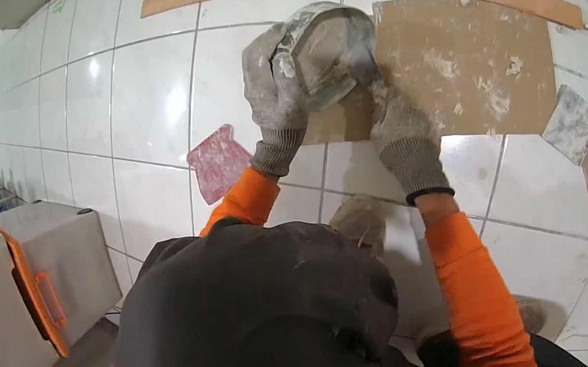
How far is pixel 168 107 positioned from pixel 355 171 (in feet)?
1.397

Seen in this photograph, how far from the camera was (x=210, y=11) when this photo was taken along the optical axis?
532 millimetres

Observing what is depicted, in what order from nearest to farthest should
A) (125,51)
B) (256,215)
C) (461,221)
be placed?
(461,221), (256,215), (125,51)

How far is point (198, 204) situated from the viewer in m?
0.646

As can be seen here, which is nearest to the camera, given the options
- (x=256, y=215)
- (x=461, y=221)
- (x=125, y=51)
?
(x=461, y=221)

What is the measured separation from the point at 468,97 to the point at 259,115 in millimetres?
324

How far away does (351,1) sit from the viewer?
443mm

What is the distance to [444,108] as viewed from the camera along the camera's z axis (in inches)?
16.84

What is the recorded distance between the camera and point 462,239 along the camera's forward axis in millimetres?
311

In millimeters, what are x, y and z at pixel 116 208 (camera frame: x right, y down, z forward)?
(-522, 63, 771)

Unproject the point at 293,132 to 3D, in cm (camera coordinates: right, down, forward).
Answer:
(-0.1, -6.4, 37.7)

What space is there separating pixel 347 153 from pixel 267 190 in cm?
18.1

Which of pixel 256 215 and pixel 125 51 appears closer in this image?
pixel 256 215

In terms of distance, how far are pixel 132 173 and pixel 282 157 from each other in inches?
20.58

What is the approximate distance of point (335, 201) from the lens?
1.776 feet

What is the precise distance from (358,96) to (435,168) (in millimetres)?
180

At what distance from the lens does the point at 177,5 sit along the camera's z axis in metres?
0.549

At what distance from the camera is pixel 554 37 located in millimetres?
323

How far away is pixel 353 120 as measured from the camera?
0.481 metres

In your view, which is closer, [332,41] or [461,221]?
[461,221]

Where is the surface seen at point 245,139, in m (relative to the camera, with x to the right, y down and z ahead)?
(-0.094, -0.085, 0.574)

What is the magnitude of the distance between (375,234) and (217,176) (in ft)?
1.096
